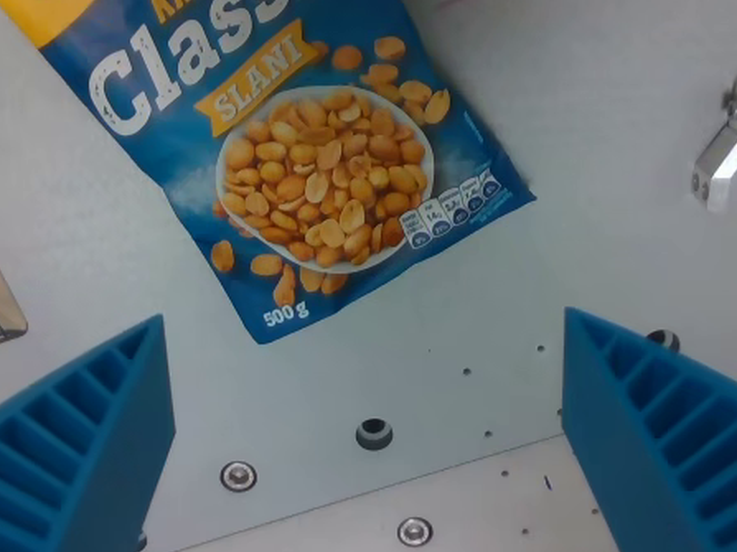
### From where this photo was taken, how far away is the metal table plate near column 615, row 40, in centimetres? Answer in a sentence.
Looking through the camera, the metal table plate near column 615, row 40 is about 32.6 centimetres away.

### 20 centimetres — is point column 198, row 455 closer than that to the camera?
No

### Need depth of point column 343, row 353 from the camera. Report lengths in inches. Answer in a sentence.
The range from the camera to point column 343, row 353 is 14.7 inches.

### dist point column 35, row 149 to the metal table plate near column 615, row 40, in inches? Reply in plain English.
Straight-line distance, point column 35, row 149 to the metal table plate near column 615, row 40: 7.7 inches.

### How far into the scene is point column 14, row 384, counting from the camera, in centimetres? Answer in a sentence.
From the viewpoint of this photo, point column 14, row 384 is 37.4 centimetres away.

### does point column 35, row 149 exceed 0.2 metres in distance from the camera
Yes

